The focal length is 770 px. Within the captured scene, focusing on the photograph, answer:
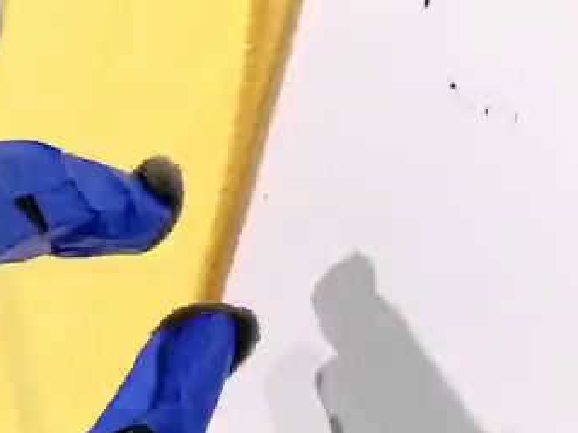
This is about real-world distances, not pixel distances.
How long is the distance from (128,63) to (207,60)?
62 mm

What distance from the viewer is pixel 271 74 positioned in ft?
0.580

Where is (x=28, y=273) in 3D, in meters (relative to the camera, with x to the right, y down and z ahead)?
(-0.106, 0.023, 0.312)

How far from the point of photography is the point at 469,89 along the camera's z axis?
0.127 metres

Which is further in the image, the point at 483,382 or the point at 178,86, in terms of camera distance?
the point at 178,86

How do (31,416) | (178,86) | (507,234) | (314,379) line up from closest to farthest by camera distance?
(507,234) → (314,379) → (178,86) → (31,416)

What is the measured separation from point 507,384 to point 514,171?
0.032 meters

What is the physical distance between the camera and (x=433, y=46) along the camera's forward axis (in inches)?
5.32

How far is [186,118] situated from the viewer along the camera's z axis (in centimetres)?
21.0

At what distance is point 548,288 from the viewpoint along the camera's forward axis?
0.109 m

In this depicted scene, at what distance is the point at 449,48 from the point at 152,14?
0.135m

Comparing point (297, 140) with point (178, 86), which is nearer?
point (297, 140)

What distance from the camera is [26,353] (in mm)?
305

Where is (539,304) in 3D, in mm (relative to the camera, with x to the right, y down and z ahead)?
(36, 13, 110)

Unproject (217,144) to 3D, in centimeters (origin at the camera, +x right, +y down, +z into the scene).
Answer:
(-1.8, -1.8, 19.2)

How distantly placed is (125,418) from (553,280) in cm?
6.4

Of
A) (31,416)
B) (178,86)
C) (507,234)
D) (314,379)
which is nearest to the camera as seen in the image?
(507,234)

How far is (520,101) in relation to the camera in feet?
0.386

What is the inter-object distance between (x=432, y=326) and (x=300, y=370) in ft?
0.125

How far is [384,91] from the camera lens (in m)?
0.145

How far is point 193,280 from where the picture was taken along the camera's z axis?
0.193 metres

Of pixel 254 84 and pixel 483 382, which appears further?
pixel 254 84
